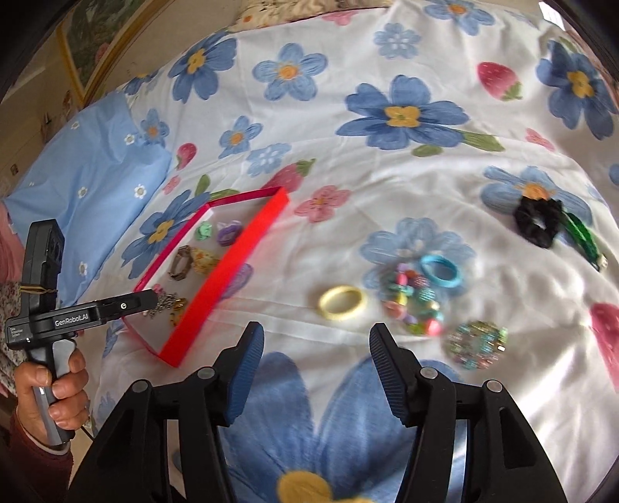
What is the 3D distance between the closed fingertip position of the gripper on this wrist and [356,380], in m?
0.053

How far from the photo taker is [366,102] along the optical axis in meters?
0.444

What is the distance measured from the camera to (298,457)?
0.388 ft

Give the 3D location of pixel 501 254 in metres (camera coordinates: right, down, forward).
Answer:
(0.179, -0.010, 0.176)

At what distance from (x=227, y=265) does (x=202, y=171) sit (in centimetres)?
46.6

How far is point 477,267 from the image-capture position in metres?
0.180

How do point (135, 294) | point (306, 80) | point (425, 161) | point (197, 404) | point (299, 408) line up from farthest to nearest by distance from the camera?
point (306, 80) > point (425, 161) > point (135, 294) > point (299, 408) > point (197, 404)

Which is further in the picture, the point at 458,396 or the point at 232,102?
the point at 232,102

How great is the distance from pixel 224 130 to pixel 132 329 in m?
0.575

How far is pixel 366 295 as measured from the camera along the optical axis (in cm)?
20.4

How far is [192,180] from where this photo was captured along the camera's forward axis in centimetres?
58.3

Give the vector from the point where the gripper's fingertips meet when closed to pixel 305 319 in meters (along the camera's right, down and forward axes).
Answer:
(-0.009, 0.010, 0.074)

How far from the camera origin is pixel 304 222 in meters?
0.309

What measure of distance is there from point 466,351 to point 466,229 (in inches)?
5.11

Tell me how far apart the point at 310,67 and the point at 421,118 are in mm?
287

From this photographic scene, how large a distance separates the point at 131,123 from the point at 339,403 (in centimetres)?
110.5

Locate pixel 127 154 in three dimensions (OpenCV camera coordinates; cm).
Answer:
(-72.6, -43.0, 63.9)

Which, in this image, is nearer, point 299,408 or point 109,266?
point 299,408

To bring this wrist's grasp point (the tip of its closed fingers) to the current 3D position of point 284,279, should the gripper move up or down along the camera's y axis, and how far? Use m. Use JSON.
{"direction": "up", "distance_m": 0.021}

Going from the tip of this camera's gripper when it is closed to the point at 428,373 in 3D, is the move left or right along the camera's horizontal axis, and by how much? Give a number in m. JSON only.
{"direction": "right", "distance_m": 0.039}

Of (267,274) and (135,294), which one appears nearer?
(135,294)

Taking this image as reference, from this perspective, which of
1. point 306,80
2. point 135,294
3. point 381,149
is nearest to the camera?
point 135,294

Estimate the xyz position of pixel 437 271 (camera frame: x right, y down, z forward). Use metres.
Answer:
(0.110, 0.006, 0.192)

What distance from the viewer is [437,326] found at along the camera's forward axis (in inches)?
6.22

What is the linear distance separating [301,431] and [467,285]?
0.171m

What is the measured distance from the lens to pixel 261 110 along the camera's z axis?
0.519 m

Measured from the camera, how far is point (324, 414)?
0.134m
